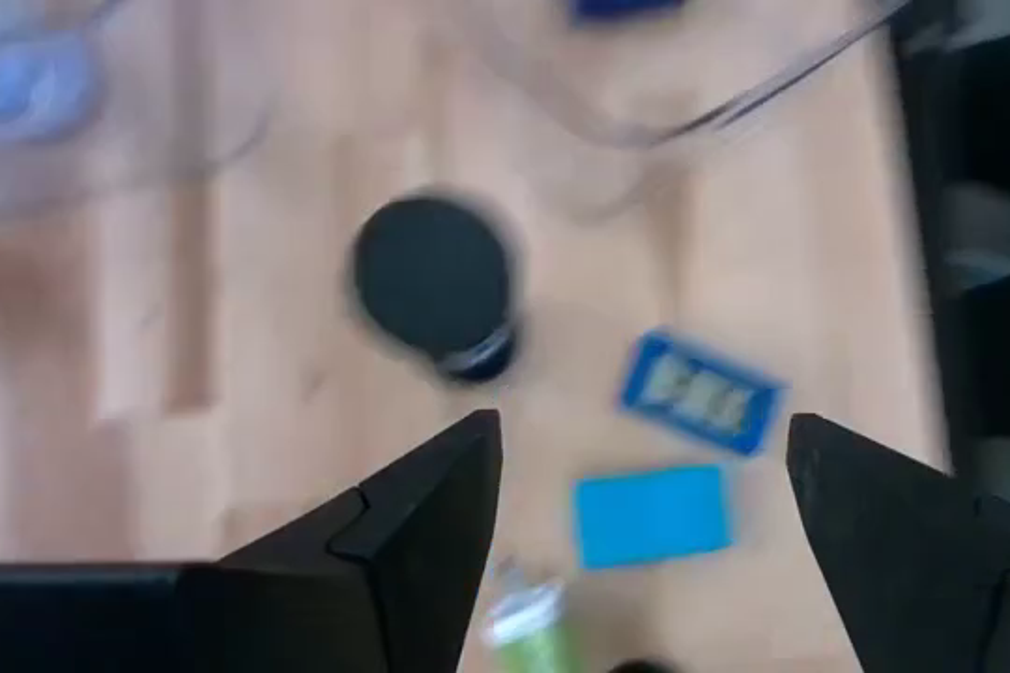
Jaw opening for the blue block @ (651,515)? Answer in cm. 3.5cm
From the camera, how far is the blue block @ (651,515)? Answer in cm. 24.4cm
